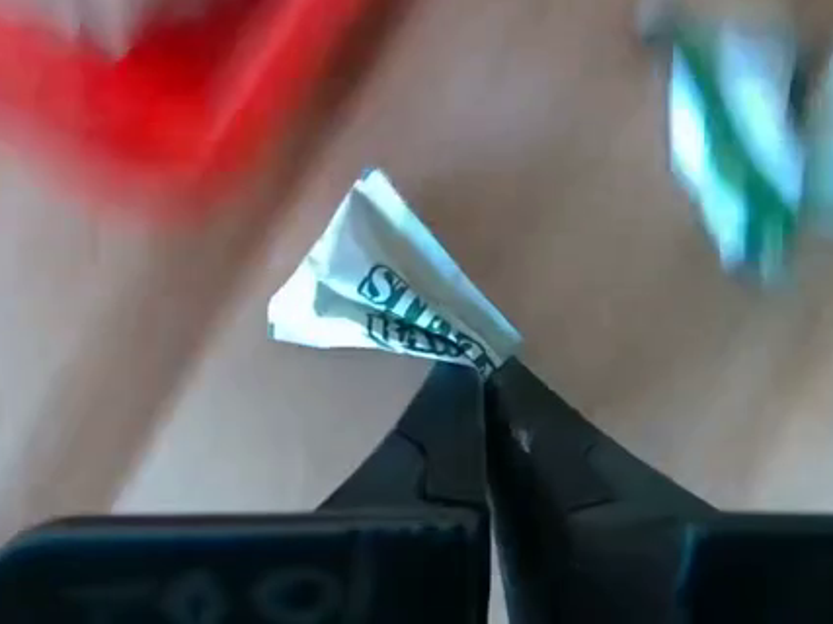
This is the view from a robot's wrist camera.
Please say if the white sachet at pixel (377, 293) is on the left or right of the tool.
I'm going with left.
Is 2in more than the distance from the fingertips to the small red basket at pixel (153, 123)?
no
